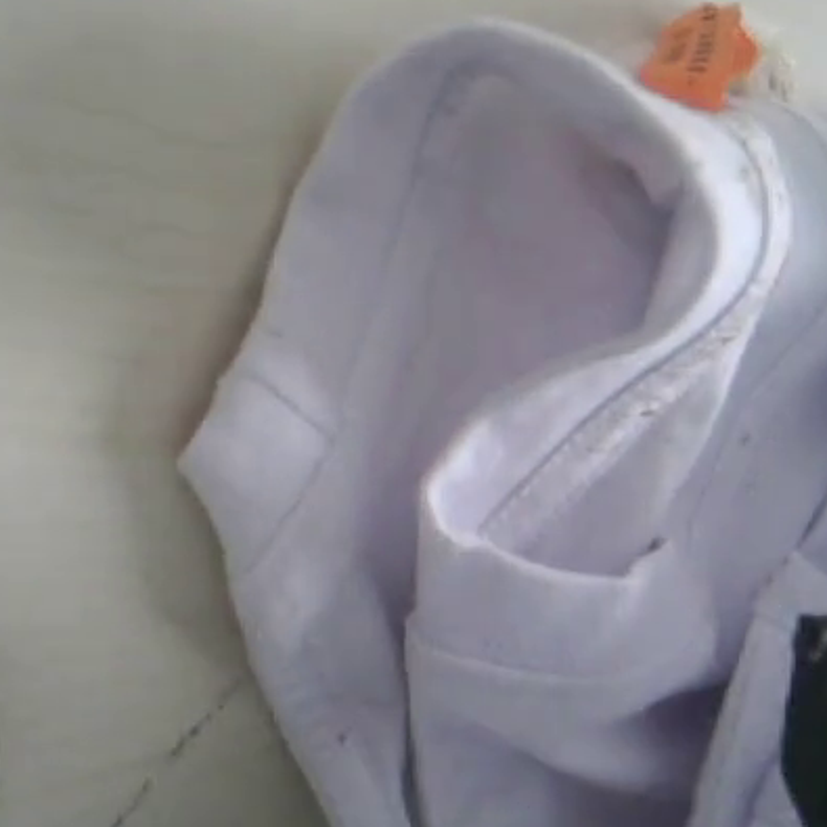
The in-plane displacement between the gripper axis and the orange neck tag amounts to 5.3 cm to the right and 6.9 cm up.
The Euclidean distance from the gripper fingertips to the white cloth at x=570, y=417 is 5.2 cm.
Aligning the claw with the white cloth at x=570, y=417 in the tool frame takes 2.7 cm to the right and 2.0 cm up.
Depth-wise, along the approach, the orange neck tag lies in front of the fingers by 8.1 cm.
